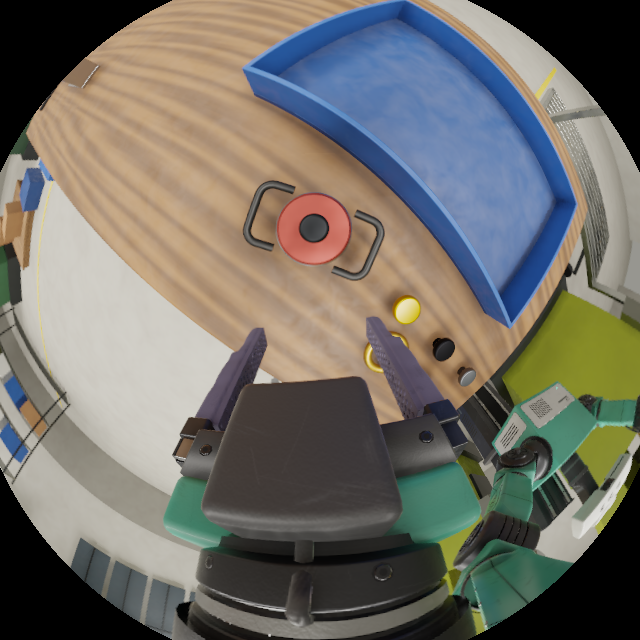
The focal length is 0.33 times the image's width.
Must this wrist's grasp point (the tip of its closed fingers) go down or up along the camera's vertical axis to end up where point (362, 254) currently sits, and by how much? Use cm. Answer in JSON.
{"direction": "up", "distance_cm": 9.7}

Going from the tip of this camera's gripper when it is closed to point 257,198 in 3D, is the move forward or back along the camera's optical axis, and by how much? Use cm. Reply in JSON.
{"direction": "forward", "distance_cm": 2.8}

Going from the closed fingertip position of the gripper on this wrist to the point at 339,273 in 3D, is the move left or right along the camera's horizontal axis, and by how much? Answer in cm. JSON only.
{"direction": "right", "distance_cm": 2.6}

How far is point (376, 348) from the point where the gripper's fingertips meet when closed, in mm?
53

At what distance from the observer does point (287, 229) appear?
0.197 metres

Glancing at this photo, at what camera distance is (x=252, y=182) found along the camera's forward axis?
22.7 centimetres

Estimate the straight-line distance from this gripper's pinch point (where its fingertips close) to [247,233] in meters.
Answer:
0.136

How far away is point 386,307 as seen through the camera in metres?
0.302

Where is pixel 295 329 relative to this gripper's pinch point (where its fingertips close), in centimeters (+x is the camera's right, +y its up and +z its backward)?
(-3.2, -0.5, -14.2)

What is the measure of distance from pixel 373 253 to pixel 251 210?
0.470ft

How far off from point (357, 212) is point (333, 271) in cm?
7.2

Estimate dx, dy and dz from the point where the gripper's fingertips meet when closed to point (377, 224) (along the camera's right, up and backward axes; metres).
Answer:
(0.067, 0.115, -0.044)

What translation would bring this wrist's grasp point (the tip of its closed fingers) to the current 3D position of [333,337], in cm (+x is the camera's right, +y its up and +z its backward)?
(2.4, -1.7, -15.0)

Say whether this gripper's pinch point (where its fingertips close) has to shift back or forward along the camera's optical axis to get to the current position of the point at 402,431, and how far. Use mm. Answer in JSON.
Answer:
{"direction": "back", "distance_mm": 114}

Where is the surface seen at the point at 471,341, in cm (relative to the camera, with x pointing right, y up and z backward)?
(29.0, -4.1, -33.4)

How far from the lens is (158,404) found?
143.0 cm

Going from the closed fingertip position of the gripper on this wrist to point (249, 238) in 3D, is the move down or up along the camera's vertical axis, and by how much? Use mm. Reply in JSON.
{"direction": "up", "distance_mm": 99}

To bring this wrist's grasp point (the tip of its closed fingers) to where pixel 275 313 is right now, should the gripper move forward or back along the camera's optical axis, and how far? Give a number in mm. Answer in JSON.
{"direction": "forward", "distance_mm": 132}

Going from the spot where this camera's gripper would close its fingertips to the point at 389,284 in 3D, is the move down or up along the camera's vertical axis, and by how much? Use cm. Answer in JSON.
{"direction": "up", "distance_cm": 6.0}

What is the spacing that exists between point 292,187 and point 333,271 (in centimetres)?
10.6
